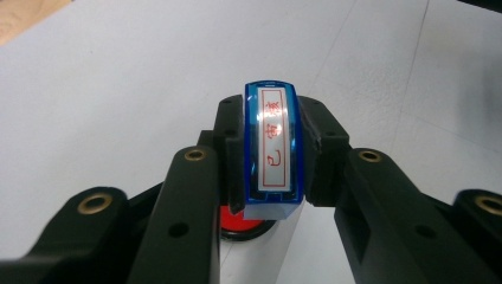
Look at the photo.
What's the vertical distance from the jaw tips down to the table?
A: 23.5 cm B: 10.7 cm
B
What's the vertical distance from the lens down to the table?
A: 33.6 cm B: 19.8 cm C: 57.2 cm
B
